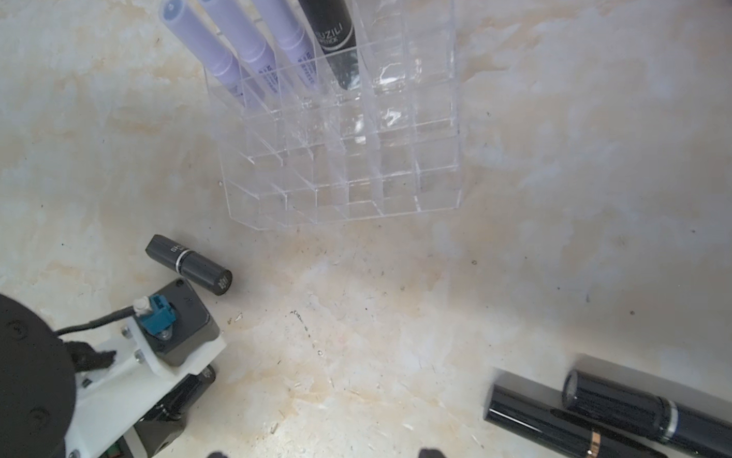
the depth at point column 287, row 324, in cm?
23.7 centimetres
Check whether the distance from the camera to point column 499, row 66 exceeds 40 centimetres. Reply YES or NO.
NO
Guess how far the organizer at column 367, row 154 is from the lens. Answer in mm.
245 millimetres
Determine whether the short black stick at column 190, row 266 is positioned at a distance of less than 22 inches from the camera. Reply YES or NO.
YES
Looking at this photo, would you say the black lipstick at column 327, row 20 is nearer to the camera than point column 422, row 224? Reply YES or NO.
YES
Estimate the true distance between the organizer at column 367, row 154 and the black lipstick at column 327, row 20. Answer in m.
0.082 metres
